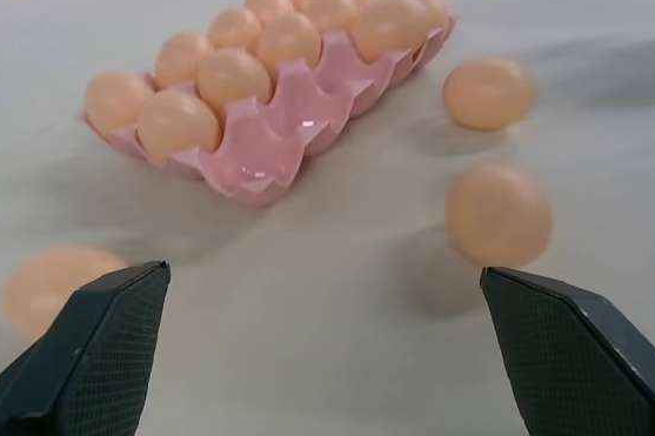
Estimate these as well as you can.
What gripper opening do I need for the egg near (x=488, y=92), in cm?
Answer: 4.7 cm.
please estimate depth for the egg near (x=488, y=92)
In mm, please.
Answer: 237 mm.
